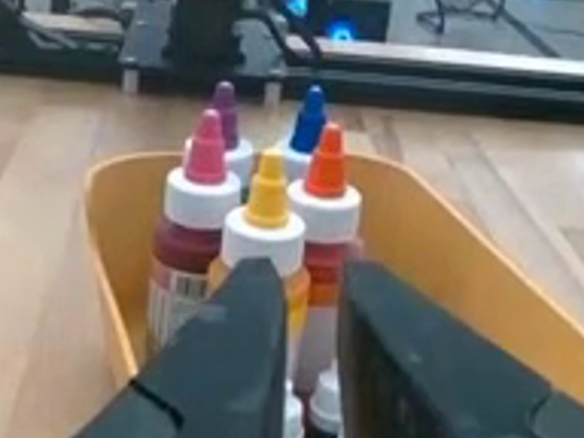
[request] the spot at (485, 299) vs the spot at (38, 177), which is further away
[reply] the spot at (38, 177)
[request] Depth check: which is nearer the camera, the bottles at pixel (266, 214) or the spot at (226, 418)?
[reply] the spot at (226, 418)
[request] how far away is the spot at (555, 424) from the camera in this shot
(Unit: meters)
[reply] 0.072m
